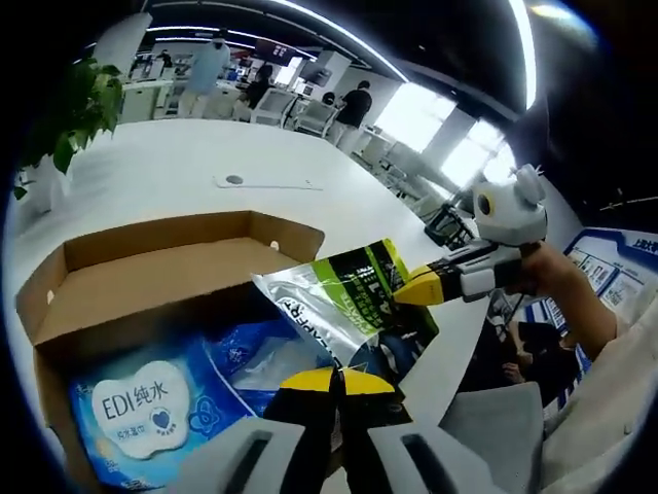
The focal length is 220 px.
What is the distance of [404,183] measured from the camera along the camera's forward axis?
8.971 feet

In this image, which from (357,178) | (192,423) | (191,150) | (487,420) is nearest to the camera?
(192,423)

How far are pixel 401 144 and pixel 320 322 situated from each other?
462.4 cm

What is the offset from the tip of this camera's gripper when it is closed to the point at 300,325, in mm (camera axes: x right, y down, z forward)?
(-21, -16, 4)

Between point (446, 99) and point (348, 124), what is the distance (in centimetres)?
262.9

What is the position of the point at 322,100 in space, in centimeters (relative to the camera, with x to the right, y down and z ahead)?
(-24.0, -237.9, 236.4)

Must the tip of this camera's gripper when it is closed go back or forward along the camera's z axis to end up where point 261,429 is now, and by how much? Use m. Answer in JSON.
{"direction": "back", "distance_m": 0.075}

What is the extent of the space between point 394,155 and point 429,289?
14.783 feet

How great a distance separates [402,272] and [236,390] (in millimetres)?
187

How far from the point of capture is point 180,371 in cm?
12.2

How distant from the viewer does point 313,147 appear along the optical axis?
847 mm

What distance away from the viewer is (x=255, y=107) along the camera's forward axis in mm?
1751

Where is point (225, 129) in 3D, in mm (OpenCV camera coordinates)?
(-428, -528, 606)

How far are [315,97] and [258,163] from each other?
3.432 m

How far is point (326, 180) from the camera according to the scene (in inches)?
24.92

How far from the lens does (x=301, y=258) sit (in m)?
0.226

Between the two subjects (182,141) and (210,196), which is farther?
(182,141)

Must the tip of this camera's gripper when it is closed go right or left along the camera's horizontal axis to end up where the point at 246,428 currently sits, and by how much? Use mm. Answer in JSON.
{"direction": "left", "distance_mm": 25}

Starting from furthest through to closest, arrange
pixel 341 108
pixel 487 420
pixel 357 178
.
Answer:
pixel 341 108, pixel 357 178, pixel 487 420

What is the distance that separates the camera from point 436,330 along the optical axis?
0.211 metres

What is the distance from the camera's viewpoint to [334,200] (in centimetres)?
55.6

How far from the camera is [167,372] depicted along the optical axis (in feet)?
0.378

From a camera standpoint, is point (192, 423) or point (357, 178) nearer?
point (192, 423)

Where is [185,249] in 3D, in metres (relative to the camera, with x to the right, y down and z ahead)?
(-0.192, -0.025, 0.221)

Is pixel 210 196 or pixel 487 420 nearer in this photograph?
pixel 487 420

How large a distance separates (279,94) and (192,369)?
8.660ft

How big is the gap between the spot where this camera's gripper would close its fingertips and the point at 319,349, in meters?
0.011
